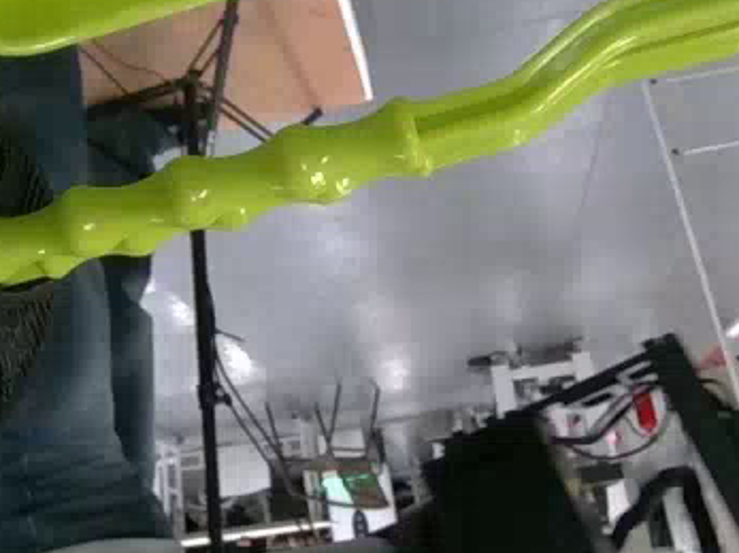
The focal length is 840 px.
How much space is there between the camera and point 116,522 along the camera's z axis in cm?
109.9

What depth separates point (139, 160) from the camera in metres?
1.60

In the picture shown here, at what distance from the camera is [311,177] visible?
14.5 centimetres

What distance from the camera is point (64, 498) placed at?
3.520 feet

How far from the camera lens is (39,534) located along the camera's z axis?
105.6 centimetres

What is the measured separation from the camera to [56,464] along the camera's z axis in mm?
1072

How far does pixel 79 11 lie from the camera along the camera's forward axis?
33.8 cm

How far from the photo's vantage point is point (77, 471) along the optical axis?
3.561 ft

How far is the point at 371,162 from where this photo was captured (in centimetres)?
14.6
